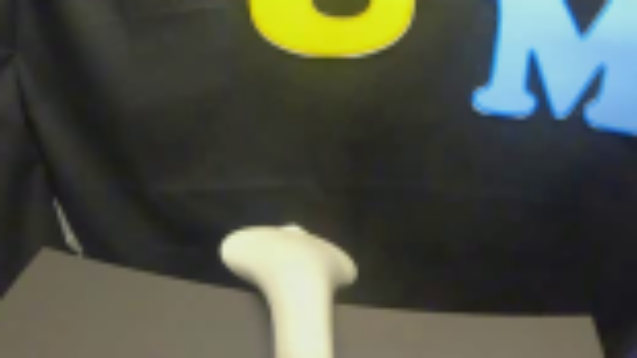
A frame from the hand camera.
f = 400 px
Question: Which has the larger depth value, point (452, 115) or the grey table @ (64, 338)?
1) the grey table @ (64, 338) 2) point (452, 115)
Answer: 2

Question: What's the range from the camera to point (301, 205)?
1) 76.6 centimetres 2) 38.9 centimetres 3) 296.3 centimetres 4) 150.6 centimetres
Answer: 1

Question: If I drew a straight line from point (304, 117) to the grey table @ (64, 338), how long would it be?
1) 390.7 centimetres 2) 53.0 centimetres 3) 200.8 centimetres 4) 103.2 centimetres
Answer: 2

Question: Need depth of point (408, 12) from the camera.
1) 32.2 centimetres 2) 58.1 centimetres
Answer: 2

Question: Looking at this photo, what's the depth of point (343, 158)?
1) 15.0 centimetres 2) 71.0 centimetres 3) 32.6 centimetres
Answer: 2

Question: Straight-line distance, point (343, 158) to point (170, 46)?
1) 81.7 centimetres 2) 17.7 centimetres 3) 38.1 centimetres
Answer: 3

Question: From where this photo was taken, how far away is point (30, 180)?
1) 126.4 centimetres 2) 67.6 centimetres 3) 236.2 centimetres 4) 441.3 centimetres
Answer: 2

